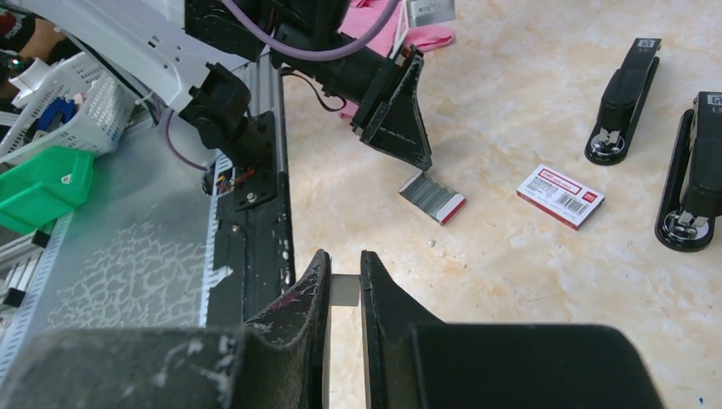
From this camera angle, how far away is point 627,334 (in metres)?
0.286

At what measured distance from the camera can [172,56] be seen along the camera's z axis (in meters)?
0.431

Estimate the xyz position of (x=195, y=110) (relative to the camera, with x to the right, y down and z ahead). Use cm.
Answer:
(-20.7, -12.1, 45.8)

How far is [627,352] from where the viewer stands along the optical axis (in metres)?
0.033

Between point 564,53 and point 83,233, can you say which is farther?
point 83,233

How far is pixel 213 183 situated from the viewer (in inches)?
23.29

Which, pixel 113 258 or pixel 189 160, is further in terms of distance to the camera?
pixel 189 160

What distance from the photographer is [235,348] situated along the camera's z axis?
0.107 feet

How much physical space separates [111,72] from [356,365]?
2.416ft

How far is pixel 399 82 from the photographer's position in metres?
0.354

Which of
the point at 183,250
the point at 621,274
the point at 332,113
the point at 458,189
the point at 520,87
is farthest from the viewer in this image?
the point at 332,113

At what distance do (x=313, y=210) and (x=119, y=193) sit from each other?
444mm

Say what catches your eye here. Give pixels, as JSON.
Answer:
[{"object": "thin pale strip", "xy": [345, 290]}]

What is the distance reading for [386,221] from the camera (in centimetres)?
43.2

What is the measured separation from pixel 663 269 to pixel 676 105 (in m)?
0.185

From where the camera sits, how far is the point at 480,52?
527mm

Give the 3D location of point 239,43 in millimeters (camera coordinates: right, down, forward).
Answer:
(-116, -156, 349)

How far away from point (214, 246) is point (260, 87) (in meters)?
0.345
